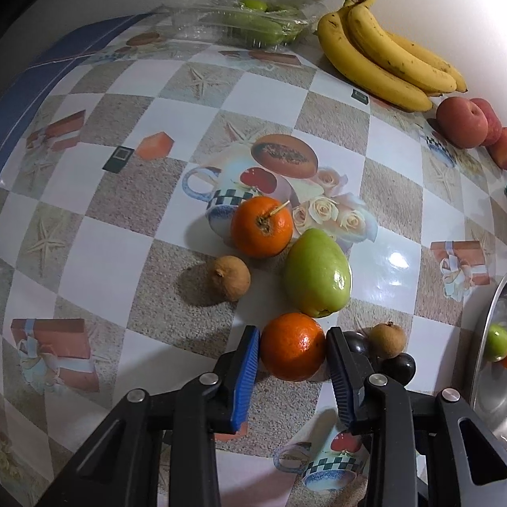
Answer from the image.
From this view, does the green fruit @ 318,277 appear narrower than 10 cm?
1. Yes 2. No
1
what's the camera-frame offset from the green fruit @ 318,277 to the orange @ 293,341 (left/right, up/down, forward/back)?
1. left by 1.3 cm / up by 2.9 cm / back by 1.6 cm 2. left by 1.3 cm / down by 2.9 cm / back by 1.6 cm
2
